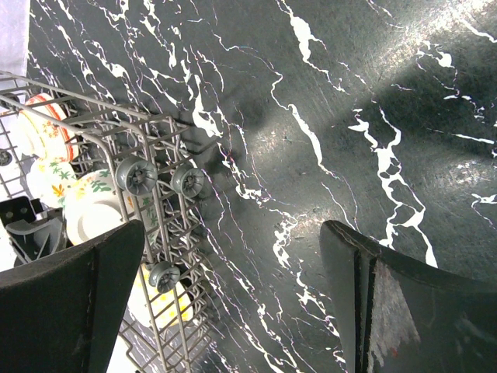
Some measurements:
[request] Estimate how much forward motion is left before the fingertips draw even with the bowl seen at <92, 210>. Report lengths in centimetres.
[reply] 10.9 centimetres forward.
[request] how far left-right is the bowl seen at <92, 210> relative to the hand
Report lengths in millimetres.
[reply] It comes to 157 millimetres left.
